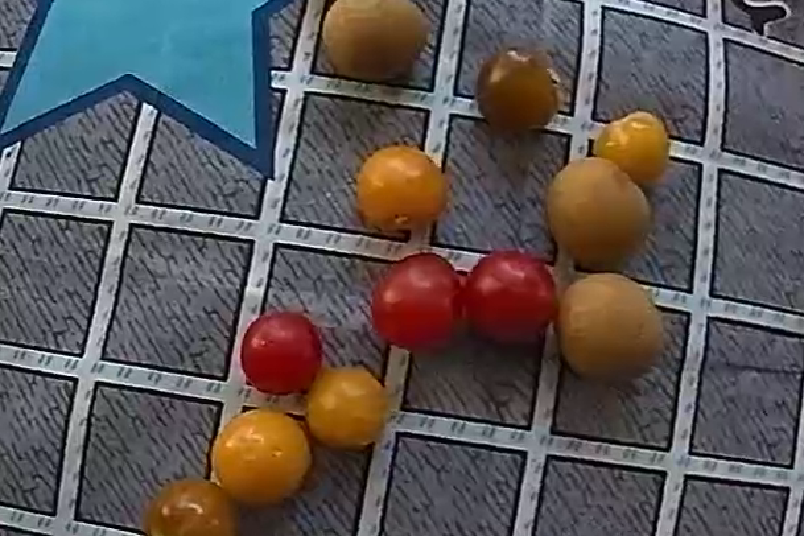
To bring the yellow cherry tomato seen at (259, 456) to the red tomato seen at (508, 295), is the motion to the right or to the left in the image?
right

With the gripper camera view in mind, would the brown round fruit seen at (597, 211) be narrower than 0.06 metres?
yes

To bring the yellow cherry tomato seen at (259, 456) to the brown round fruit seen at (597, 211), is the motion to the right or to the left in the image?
right

